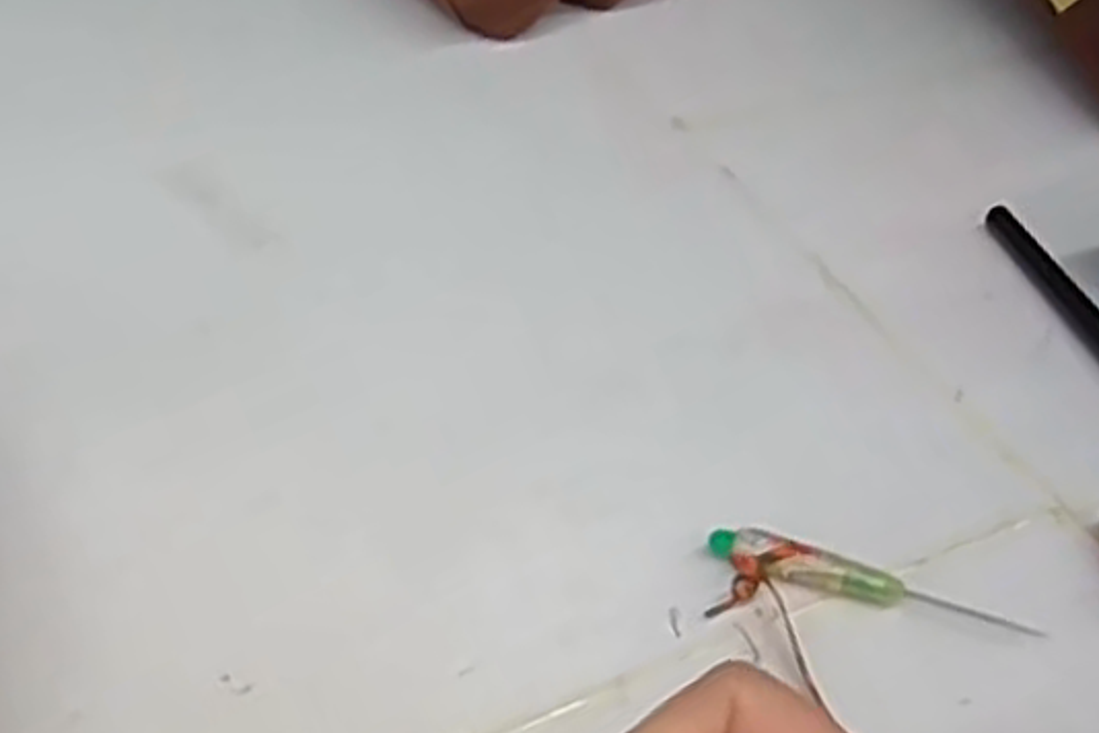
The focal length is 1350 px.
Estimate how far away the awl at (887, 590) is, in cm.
46.6
